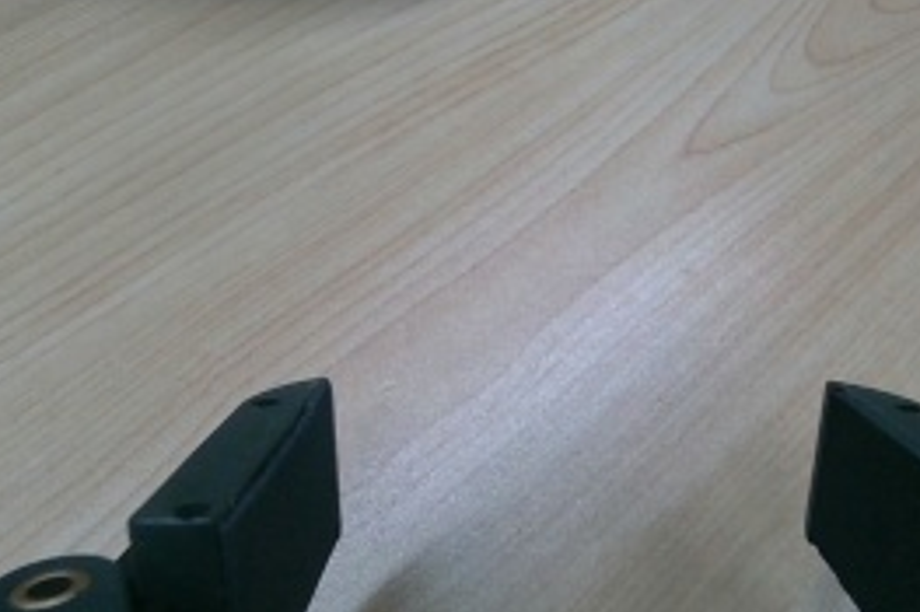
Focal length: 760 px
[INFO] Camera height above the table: 113 mm
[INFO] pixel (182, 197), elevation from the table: 0 mm
